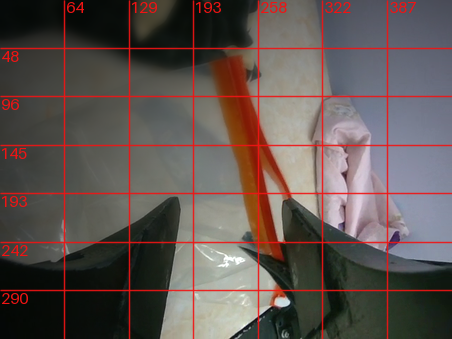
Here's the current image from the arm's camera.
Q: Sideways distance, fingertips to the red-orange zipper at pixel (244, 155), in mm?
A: right 6
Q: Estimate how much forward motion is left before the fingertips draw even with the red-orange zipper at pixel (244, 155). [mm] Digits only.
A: 6
